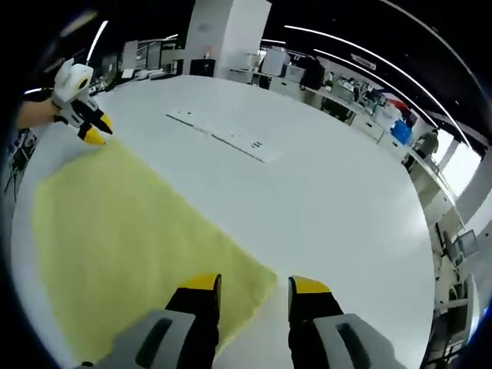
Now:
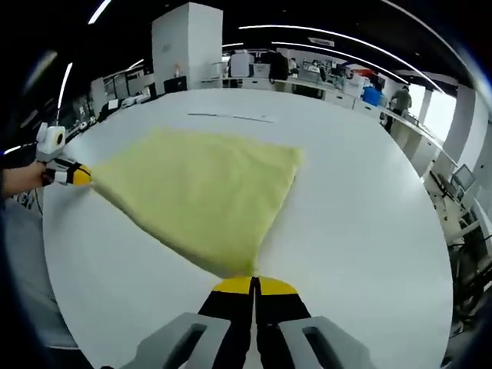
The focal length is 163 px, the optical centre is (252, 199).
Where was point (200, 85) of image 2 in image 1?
[226, 74]
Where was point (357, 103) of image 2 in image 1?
[385, 136]
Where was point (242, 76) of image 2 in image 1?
[272, 74]
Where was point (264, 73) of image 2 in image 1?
[296, 77]
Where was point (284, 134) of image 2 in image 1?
[270, 198]
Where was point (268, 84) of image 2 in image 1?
[297, 90]
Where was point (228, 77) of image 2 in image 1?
[258, 72]
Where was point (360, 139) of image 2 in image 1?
[389, 217]
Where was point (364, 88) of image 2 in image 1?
[396, 122]
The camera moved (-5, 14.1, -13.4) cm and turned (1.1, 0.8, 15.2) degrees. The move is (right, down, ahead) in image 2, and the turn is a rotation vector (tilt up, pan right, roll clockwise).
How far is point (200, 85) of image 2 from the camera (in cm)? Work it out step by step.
In image 1: (226, 74)
Lens distortion: too large to triangulate
Estimated depth ≈ 222.0 cm
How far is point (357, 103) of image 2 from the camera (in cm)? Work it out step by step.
In image 1: (385, 136)
Lens distortion: too large to triangulate
Estimated depth ≈ 151.6 cm
